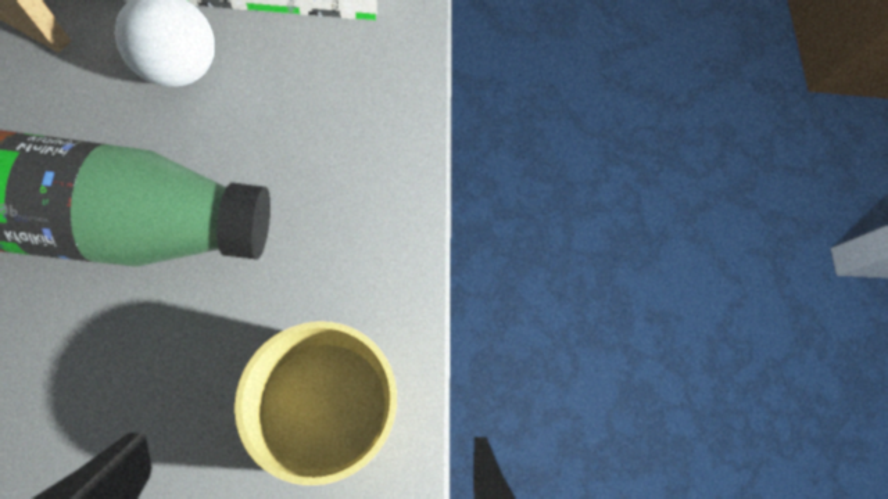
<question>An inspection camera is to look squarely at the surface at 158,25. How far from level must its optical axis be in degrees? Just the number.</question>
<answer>67</answer>
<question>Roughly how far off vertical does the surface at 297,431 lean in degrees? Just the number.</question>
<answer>90</answer>
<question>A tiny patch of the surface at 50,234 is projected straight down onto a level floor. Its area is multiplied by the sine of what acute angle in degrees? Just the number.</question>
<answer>35</answer>
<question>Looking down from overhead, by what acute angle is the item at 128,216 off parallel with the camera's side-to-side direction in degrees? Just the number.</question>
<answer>5</answer>
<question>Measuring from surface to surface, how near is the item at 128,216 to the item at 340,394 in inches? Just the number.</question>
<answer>1.4</answer>
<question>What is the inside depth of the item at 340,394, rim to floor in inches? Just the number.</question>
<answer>1.4</answer>
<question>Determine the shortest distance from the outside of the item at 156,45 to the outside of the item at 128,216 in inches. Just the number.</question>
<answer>1.5</answer>
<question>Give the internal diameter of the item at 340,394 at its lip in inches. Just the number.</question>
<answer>1.9</answer>
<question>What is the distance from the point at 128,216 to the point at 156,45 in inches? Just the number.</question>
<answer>3.2</answer>
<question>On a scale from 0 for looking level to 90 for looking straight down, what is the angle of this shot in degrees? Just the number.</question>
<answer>70</answer>
